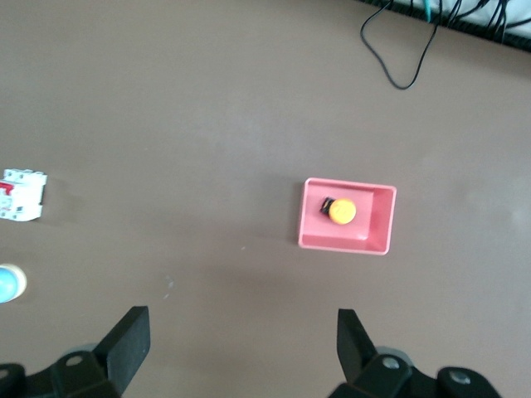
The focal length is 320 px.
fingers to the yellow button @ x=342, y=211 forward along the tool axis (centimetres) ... 33
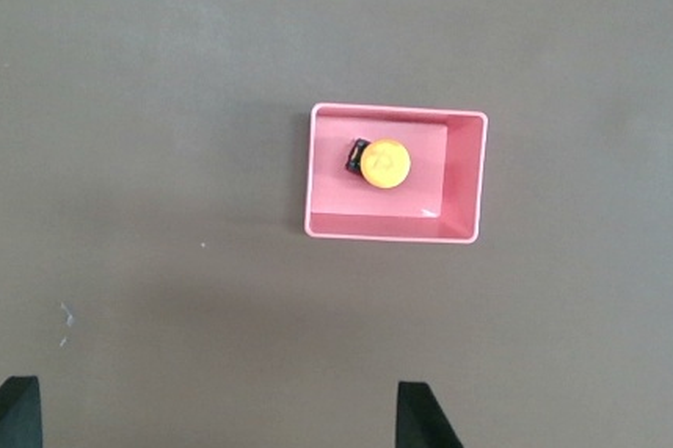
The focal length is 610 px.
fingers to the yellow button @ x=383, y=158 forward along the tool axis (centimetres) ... 32
